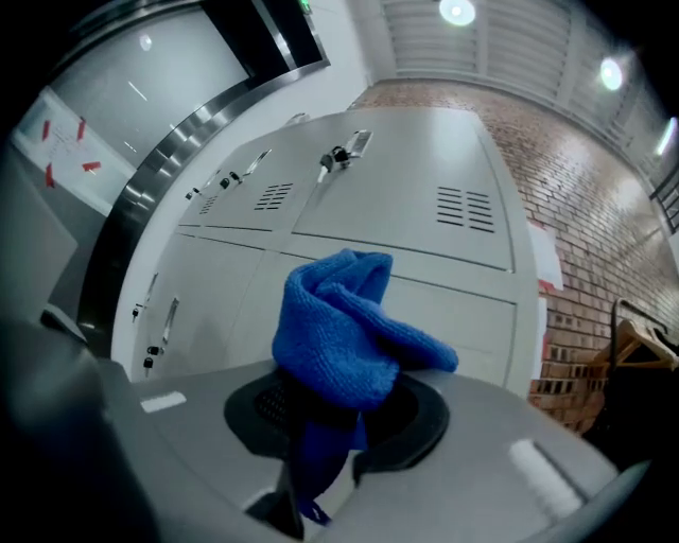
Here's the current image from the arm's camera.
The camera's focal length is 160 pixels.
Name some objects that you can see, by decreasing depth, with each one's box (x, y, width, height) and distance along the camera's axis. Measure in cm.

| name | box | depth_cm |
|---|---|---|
| grey metal locker | [293, 110, 220, 160] | 17.9 |
| grey metal locker | [225, 252, 290, 133] | 10.5 |

